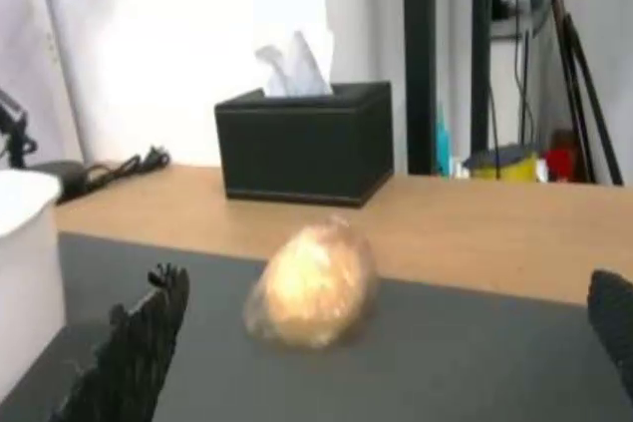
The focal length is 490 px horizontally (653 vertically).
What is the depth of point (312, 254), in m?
0.36
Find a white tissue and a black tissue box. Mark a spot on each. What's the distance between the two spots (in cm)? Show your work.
White tissue: pixel (300, 70), depth ~ 60.6 cm
Black tissue box: pixel (317, 150), depth ~ 57.7 cm
Difference in the image plane ~ 8.4 cm
Depth difference = 60.6 - 57.7 = 2.9 cm
Total distance = sqrt(difference in the image plane**2 + depth difference**2) = sqrt(8.4**2 + 2.9**2) = 8.9 cm
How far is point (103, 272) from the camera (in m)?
0.51
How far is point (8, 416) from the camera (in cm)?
7.7
